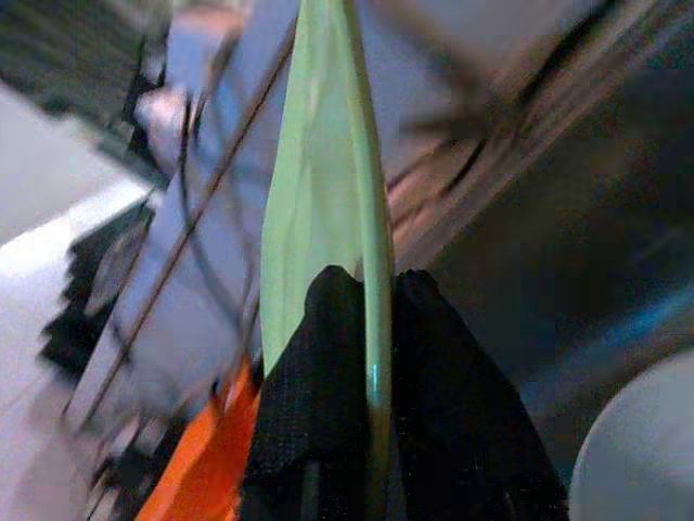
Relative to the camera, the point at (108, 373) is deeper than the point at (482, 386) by 63.5 centimetres.
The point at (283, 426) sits 5.9 centimetres from the camera.
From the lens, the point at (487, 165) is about 35.6 centimetres away.
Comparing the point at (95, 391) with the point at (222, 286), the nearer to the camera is the point at (222, 286).
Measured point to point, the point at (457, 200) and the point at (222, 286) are 30.2 centimetres apart.
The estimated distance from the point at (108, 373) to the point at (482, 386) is 76.9 centimetres.
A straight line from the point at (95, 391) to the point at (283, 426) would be 81.4 centimetres long.
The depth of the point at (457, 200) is 37.7 centimetres.
